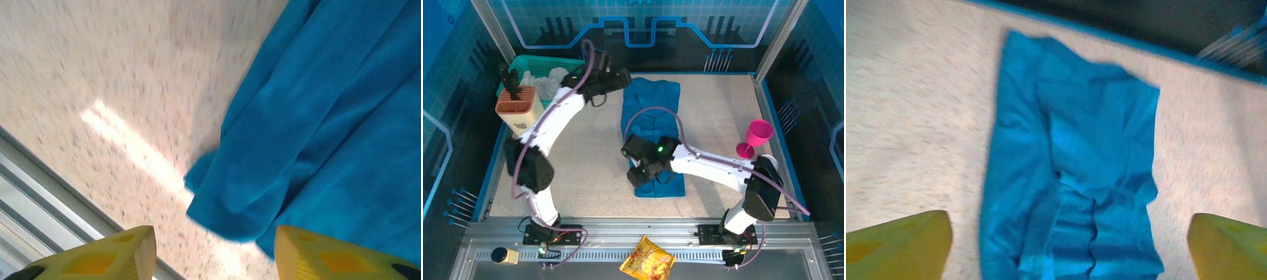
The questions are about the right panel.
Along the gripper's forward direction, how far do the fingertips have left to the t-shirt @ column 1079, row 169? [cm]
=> 23.5 cm
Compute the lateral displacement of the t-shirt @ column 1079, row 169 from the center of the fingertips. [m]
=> 0.014 m to the right
